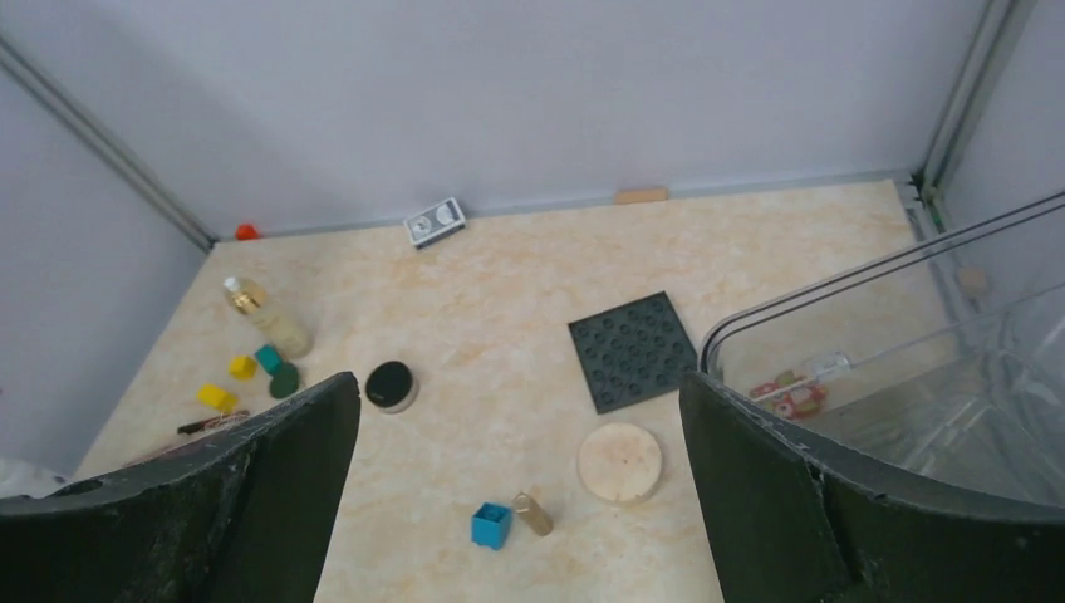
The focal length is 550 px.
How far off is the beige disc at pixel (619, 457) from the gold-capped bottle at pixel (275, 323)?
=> 18.8 in.
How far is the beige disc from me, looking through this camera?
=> 22.2 in.
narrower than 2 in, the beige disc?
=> No.
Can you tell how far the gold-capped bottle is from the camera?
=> 28.3 in.
